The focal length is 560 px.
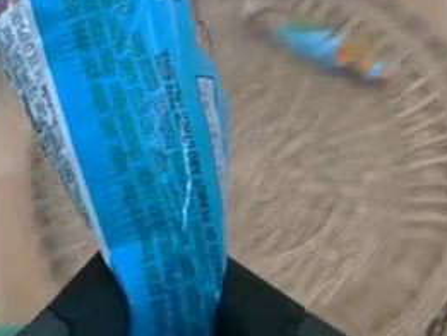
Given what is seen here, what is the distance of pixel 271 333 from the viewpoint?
0.225 feet

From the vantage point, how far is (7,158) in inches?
18.44

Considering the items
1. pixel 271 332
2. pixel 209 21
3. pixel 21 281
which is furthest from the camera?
pixel 209 21

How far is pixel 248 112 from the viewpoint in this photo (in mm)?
487

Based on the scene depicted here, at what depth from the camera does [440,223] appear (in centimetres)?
48.1

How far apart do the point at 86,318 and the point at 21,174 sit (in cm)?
43.3

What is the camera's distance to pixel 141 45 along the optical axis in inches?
3.20

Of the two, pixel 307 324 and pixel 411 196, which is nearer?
pixel 307 324

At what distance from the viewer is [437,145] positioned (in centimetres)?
49.5

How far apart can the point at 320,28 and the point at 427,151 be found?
136mm

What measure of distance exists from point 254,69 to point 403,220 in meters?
0.173

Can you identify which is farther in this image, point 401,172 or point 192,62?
point 401,172

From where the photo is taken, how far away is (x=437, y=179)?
19.24 inches

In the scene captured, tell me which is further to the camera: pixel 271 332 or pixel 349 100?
pixel 349 100

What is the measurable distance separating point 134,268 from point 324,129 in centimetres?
42.3

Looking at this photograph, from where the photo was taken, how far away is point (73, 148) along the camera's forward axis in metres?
0.078

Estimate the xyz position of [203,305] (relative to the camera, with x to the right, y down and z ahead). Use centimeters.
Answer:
(-0.3, 2.0, 8.2)

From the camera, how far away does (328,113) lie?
0.491m

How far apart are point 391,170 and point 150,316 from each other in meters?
0.432

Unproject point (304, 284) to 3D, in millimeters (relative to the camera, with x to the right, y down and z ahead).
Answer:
(61, 92, 461)

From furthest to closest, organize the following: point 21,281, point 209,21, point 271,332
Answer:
point 209,21, point 21,281, point 271,332

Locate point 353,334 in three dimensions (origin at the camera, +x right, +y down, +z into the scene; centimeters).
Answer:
(9.5, 12.6, 44.5)

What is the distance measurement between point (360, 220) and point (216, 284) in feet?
1.338
